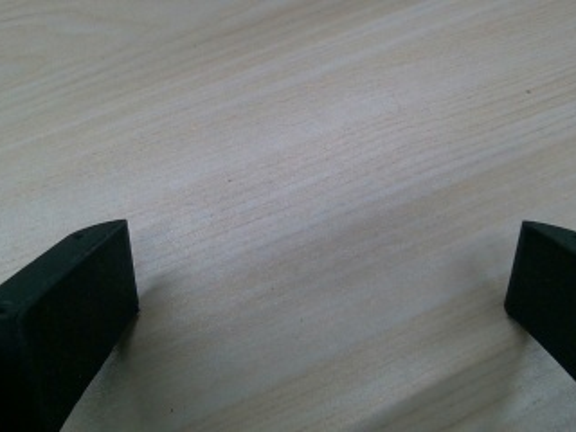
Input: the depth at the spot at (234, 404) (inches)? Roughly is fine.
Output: 5
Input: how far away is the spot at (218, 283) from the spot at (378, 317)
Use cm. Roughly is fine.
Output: 6
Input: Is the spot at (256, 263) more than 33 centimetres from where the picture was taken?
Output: No.
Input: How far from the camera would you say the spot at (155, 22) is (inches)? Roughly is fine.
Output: 8
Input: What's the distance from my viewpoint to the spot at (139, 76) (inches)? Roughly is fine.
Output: 8
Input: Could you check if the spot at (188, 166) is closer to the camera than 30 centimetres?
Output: Yes.
